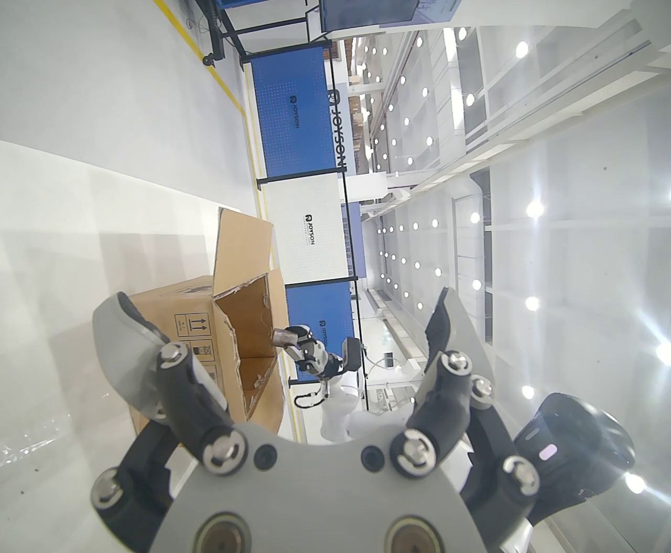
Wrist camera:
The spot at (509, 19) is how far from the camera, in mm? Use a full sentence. The z-distance from the camera to the spot at (509, 19) is 2443 millimetres.
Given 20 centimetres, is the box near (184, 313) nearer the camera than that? no
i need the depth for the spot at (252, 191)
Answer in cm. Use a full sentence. The spot at (252, 191) sits 305.3 centimetres from the camera.
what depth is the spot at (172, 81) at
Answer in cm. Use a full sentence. The spot at (172, 81) appears at a camera distance of 155.8 centimetres.
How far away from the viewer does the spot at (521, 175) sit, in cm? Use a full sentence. Looking through the camera, the spot at (521, 175) is about 362.0 centimetres away.
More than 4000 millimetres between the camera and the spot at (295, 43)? no
